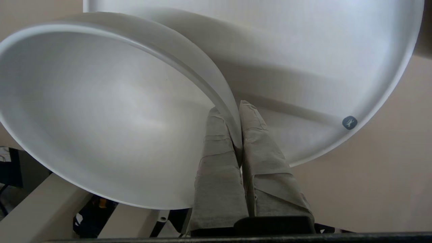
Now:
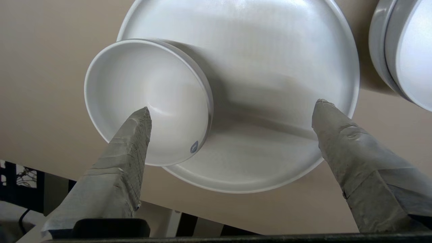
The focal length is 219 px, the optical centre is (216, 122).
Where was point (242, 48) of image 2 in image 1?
out of view
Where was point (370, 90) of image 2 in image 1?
[421, 56]
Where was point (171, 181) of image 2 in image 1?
hidden
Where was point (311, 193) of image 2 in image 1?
[325, 171]
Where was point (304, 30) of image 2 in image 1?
out of view
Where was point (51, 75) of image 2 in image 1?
[0, 29]
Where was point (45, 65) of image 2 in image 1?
out of view
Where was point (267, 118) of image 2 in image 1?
[287, 89]
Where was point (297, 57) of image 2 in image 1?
[337, 9]
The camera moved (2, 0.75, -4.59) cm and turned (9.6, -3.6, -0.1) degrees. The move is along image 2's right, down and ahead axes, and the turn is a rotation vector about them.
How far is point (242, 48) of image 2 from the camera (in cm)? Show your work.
Match in image 1: out of view, so can't triangulate
Estimated depth ≈ 21.4 cm
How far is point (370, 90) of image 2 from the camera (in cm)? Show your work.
Match in image 1: (421, 56)
Lens distortion: small
With the camera's turn undone = (421, 56) rotated by (-9.6, 3.6, 0.1) degrees = (440, 92)
Shift in x = 440 - 370 = 70 px
Pixels from centre = 440 - 216 = 224 px
Depth = (focal length × move right - pixels from centre × move ahead) / shift = (219 × 2 - 224 × (-4.59)) / 70 = (438 - (-1028.16)) / 70 = 1466.16 / 70 = 20.9 cm
